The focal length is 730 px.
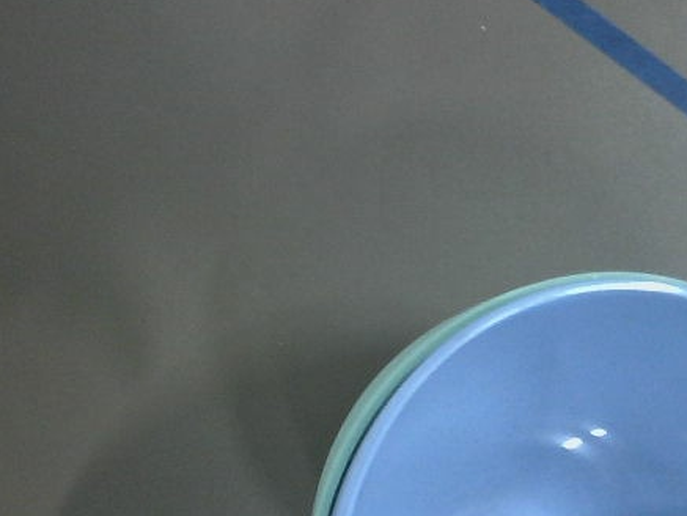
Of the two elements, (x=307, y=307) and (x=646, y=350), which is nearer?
(x=646, y=350)

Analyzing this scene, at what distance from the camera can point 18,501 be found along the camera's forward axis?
8.17 inches

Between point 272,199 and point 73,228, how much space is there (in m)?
0.06

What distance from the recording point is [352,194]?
23.5cm

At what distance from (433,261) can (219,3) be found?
0.345 ft

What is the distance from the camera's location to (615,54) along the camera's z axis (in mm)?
258

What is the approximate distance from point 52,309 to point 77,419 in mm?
34

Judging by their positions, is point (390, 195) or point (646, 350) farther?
point (390, 195)

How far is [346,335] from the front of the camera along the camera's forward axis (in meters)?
0.23

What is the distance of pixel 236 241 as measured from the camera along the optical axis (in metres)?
0.23

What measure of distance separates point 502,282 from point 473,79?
0.219 ft

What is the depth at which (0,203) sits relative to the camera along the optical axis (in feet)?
0.69

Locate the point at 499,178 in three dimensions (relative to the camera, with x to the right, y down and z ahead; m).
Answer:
(0.051, -0.026, 0.245)

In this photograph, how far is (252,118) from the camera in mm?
230

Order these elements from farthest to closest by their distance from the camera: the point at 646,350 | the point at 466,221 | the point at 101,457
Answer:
the point at 466,221 > the point at 101,457 > the point at 646,350

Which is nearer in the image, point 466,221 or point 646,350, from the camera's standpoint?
point 646,350

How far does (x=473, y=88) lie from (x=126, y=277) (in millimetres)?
127

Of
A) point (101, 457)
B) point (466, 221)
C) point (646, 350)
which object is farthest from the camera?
point (466, 221)

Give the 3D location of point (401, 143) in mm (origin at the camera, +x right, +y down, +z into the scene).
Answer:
(18, -36, 239)

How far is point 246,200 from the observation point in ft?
0.75

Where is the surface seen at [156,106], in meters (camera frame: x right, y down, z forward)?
(-0.057, -0.047, 0.224)

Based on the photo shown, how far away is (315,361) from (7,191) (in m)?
0.11

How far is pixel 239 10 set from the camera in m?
0.23
